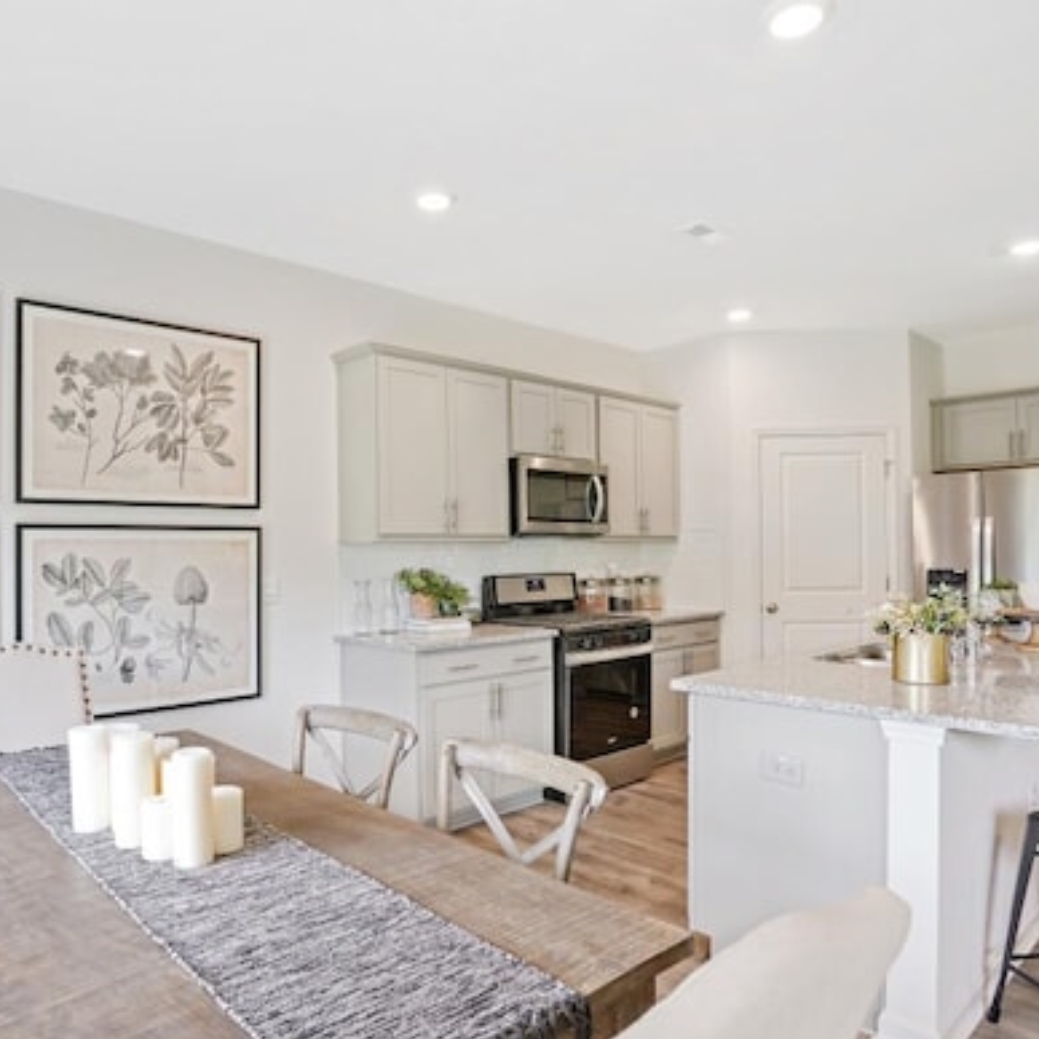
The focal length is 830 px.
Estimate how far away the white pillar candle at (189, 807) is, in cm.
141.9
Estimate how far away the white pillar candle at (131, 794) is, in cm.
152.3
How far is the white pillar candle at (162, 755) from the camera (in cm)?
163.0
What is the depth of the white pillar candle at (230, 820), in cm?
148.4
